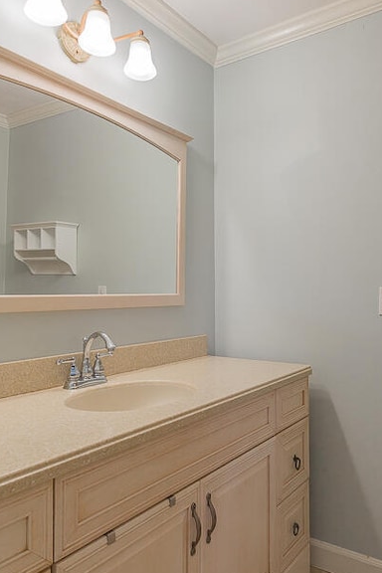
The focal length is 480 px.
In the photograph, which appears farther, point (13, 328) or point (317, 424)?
point (317, 424)

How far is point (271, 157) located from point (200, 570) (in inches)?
65.1

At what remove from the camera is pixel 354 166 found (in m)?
1.95

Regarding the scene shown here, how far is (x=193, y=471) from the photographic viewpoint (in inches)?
51.8

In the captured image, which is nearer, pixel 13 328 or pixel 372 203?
pixel 13 328

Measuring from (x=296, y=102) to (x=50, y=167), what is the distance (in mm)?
1164

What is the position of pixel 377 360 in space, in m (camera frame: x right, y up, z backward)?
(0.76, -0.30, -1.89)

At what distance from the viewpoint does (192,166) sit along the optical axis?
2.25 meters

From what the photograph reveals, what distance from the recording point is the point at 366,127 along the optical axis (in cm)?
191

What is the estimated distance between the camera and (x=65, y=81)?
5.32ft

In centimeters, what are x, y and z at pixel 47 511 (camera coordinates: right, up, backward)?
(-27, -42, -94)

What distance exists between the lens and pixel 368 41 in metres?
1.90

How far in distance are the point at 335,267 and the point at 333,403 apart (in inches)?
22.7

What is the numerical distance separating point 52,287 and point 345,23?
5.37 feet

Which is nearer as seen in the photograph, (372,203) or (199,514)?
(199,514)

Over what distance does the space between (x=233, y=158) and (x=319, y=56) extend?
605mm

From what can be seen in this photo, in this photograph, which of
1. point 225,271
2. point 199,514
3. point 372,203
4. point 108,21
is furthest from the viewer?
point 225,271

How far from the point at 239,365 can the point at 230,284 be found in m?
0.49

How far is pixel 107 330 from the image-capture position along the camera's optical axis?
181 centimetres

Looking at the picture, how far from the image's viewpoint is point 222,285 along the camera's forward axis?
7.74ft

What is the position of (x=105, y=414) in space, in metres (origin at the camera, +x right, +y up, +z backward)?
(-0.21, -0.32, -1.25)

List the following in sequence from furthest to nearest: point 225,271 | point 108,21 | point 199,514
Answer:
point 225,271 > point 108,21 > point 199,514

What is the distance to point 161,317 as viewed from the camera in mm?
2058
